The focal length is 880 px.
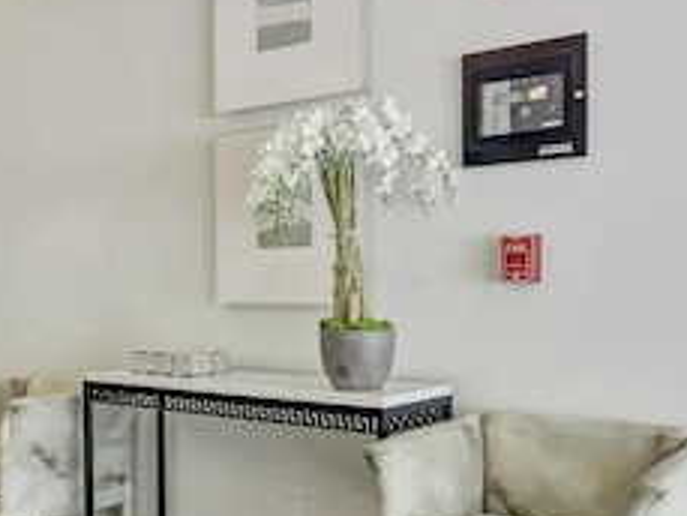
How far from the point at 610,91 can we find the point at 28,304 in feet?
8.33

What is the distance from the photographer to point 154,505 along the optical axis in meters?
3.39

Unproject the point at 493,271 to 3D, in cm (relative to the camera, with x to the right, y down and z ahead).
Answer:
(42, 5, 275)

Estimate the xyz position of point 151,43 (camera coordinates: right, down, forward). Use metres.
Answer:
(-0.78, -0.85, 3.46)

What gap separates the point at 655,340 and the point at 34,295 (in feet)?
8.33

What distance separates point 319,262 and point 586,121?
3.02 ft

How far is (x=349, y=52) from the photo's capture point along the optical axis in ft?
9.76

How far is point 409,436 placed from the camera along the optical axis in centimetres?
231

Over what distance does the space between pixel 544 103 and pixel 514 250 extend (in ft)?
1.38

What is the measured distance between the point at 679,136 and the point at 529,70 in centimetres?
44

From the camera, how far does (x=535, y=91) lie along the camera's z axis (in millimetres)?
2684

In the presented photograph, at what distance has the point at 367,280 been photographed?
9.57ft

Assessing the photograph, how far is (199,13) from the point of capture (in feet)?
11.0

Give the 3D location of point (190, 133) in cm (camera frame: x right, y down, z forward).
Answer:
(-60, -48, 335)

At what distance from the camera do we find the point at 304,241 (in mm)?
3049

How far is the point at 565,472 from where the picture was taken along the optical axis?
98.3 inches

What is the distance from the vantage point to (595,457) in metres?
2.47
